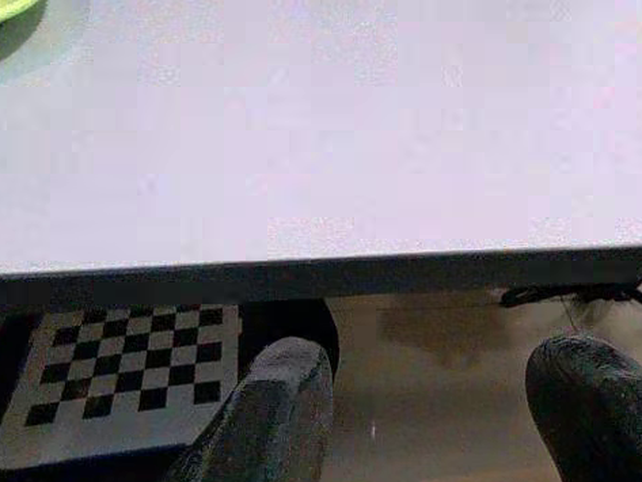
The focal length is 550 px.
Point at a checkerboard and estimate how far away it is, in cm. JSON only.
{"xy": [116, 380], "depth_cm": 64.9}
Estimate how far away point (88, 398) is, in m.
0.632
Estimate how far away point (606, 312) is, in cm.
115.8
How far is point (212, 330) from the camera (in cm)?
70.0
